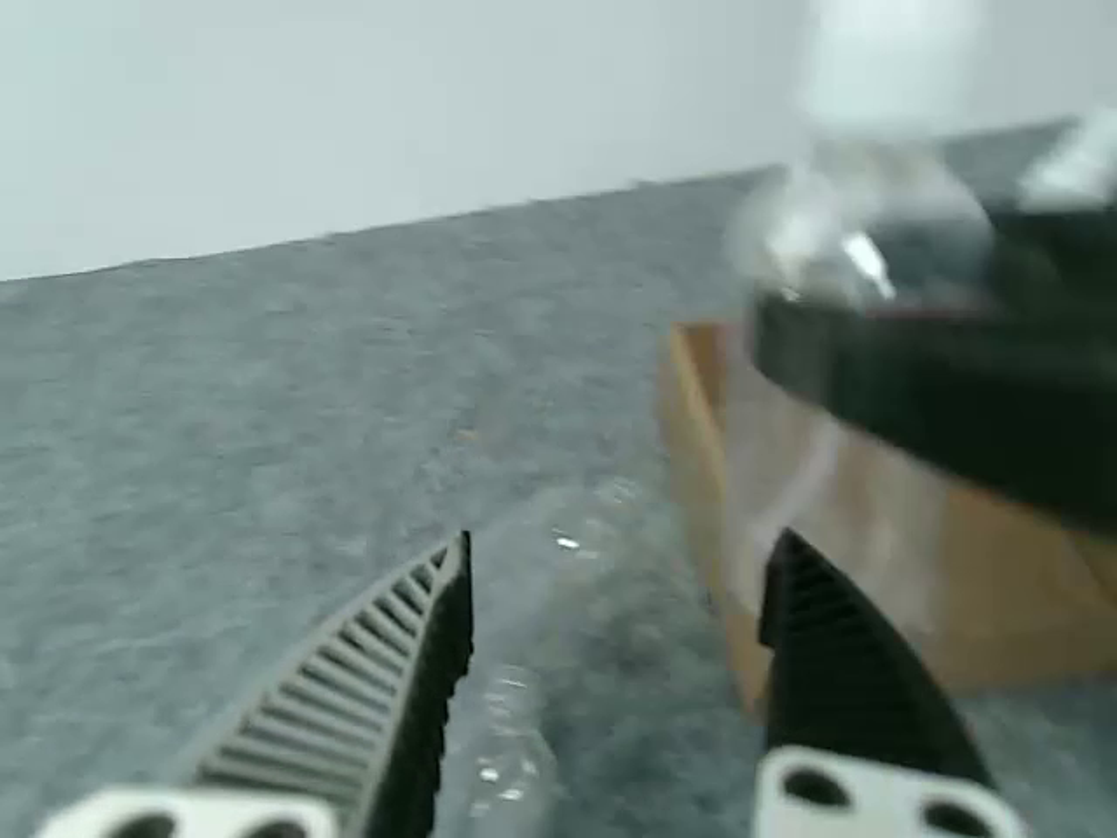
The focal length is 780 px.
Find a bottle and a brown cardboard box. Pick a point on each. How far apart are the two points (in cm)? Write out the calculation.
Bottle: pixel (513, 760), depth ~ 24.0 cm
Brown cardboard box: pixel (1025, 601), depth ~ 26.9 cm
Gap in the image plane ~ 17.7 cm
Depth gap = 26.9 - 24.0 = 2.9 cm
Straight-line distance = sqrt(gap in the image plane**2 + depth gap**2) = sqrt(17.7**2 + 2.9**2) = 17.9 cm
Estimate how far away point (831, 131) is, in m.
0.129
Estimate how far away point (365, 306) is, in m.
0.376
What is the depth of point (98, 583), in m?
0.285
